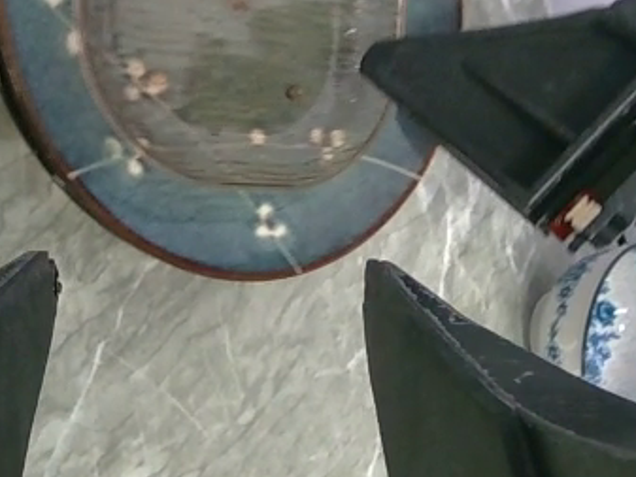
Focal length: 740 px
How far do I need to slide sideways to line up with the blue-and-white dish at 623,317, in mm? No need to be exact. 249 mm to the right
remaining end effector advance to the blue-and-white dish at 623,317, in mm? No need to be exact. 155 mm
